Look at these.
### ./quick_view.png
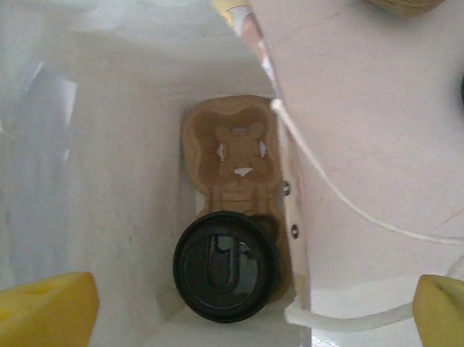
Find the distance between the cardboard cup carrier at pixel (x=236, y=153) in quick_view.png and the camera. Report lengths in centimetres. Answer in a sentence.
I'd say 40.3 centimeters.
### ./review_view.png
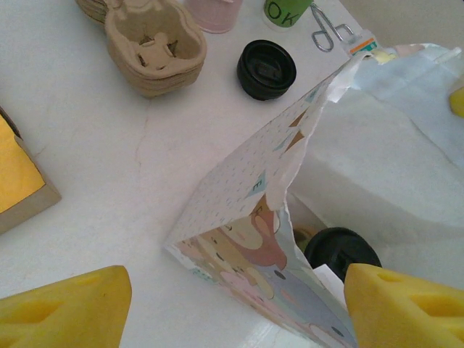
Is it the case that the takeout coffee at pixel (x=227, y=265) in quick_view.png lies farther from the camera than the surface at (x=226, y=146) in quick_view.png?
no
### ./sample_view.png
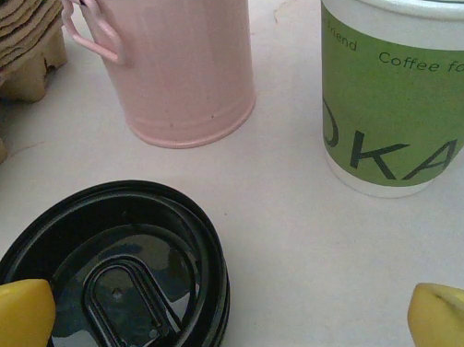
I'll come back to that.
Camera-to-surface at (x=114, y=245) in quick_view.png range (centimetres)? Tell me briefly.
Approximately 26.4 centimeters.
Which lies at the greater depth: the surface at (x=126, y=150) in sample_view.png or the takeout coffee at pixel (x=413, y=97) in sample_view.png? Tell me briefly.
The surface at (x=126, y=150) in sample_view.png, I'd say.
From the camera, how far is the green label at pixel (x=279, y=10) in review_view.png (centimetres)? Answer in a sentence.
The depth is 47.7 centimeters.
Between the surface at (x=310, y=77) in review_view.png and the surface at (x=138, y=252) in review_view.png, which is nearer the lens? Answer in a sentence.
The closer one is the surface at (x=138, y=252) in review_view.png.
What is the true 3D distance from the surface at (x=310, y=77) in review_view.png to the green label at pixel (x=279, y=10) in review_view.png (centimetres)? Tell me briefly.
Approximately 12.5 centimeters.
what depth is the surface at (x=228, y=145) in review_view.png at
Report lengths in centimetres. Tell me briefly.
Around 41.0 centimeters.
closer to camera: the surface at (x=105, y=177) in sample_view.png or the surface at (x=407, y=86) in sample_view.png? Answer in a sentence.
The surface at (x=407, y=86) in sample_view.png is the nearer one.
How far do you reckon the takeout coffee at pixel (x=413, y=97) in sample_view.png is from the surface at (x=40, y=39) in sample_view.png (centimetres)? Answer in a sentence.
That's roughly 23.7 centimeters.
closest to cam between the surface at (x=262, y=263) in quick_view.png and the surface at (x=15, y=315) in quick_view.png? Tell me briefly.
The surface at (x=15, y=315) in quick_view.png, it seems.
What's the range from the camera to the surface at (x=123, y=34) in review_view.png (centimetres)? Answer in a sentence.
I'd say 34.4 centimeters.
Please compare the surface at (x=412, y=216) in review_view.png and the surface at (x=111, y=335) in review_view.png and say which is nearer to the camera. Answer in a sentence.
The surface at (x=111, y=335) in review_view.png is closer to the camera.
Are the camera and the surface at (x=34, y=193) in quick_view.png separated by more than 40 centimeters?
no
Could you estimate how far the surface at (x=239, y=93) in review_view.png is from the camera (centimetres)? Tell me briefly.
44.6 centimeters, roughly.
